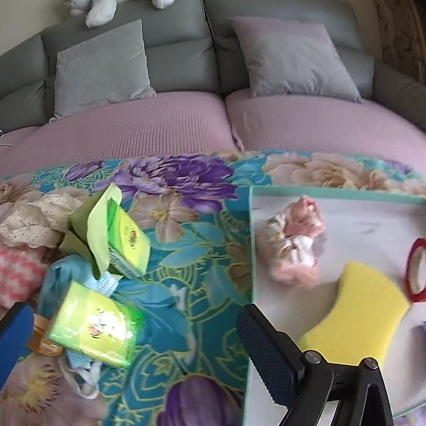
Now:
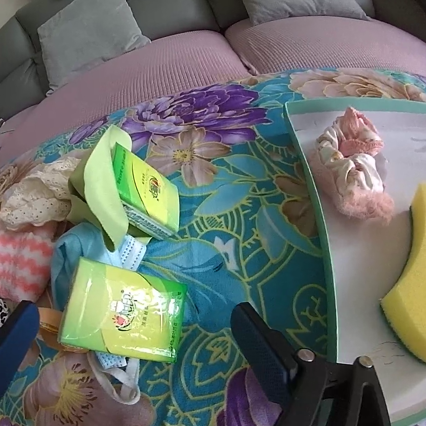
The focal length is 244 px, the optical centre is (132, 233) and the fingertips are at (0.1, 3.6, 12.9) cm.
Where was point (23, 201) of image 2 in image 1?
[21, 223]
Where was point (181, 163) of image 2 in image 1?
[156, 221]
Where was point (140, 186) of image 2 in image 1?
[122, 235]
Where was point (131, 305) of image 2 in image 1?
[103, 321]
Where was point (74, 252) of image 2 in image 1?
[65, 275]
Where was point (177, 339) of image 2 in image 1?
[131, 354]
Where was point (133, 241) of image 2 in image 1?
[109, 276]
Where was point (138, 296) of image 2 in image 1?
[109, 315]
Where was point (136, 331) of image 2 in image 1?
[105, 340]
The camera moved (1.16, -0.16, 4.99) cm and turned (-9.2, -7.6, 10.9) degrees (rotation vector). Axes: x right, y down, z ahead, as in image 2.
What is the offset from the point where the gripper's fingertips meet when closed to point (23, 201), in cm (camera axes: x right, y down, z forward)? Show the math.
In image 1: (21, 223)
Lens distortion: noticeable, but triangulation still works here
Without the rotation = (21, 223) rotated by (9.2, 7.6, -10.9) degrees = (53, 202)
Disparity in x = 53 - 23 = 30 px
Pixels from centre = 53 - 132 = -79 px
Depth = (focal length * move right - pixels from centre * move ahead) / disparity = (244 * 1.16 - (-79) * 4.99) / 30 = (283.04 - (-394.21)) / 30 = 677.25 / 30 = 22.6 cm
Right of the camera: about -11.0 cm
Down from the camera: about -3.2 cm
From the fingertips = (right, down, depth) - fingertips = (-11.0, -3.2, 22.6) - (0.1, 3.6, 12.9) = (-11.1, -6.8, 9.7) cm
Between the fingers? no
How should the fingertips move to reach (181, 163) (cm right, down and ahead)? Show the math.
In image 1: (156, 221)
Lens distortion: too large to triangulate
Estimated depth: about 21.4 cm
Right of the camera: about 4.4 cm
Down from the camera: about -6.3 cm
From the fingertips = (right, down, depth) - fingertips = (4.4, -6.3, 21.4) - (0.1, 3.6, 12.9) = (4.3, -9.9, 8.5) cm
Between the fingers? no
